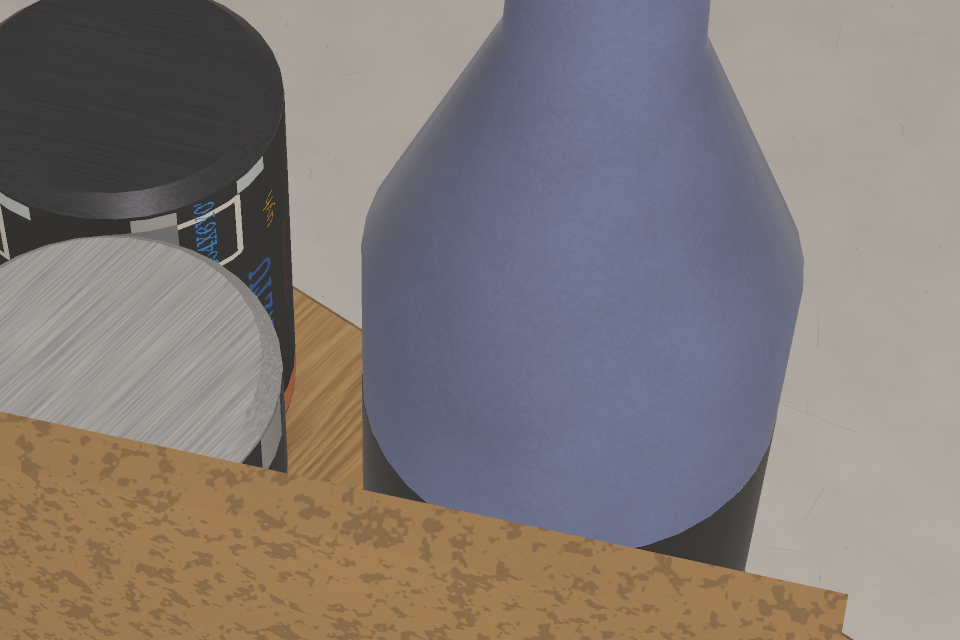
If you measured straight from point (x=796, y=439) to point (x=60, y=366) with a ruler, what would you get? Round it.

roughly 93 cm

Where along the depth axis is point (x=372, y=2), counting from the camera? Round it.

Roughly 160 cm from the viewpoint.

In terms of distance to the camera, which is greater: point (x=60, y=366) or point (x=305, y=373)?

Point (x=305, y=373), I'd say.

